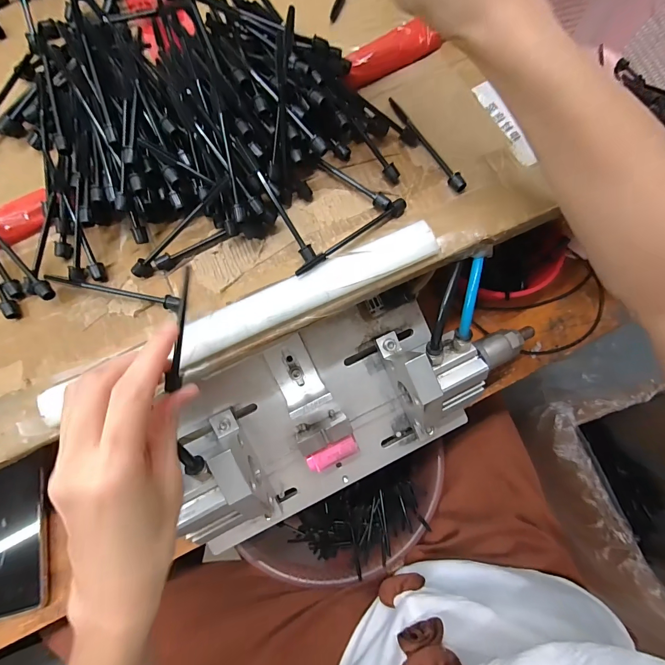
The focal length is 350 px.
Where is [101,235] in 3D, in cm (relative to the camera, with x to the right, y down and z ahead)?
(-18.2, -7.6, 27.3)

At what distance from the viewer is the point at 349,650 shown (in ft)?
1.258

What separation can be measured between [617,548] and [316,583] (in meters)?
0.502

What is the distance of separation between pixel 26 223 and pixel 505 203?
0.372m

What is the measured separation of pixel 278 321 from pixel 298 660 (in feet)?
1.351

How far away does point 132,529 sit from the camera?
0.161 meters

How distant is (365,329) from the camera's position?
340mm

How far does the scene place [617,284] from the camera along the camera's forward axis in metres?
0.237

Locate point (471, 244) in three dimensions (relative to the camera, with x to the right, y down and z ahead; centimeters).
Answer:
(10.6, -6.7, 26.4)

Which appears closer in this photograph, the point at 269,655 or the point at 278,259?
the point at 278,259

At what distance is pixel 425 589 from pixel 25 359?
42.9 cm

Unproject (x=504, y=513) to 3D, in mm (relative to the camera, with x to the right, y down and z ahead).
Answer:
(222, 234, 448)

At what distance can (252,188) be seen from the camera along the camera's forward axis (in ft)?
0.826

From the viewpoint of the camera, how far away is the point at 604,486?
23.29 inches

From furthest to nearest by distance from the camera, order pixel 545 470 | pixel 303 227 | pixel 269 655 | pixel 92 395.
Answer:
1. pixel 545 470
2. pixel 269 655
3. pixel 303 227
4. pixel 92 395

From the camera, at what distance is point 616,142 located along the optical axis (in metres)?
0.193

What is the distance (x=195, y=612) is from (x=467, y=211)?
0.532 metres

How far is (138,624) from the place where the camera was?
0.182m

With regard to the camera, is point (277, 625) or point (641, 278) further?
point (277, 625)

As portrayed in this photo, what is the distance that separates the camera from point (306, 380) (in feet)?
1.071

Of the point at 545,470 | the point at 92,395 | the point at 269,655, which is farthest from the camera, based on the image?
the point at 545,470

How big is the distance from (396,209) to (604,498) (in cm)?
63.8
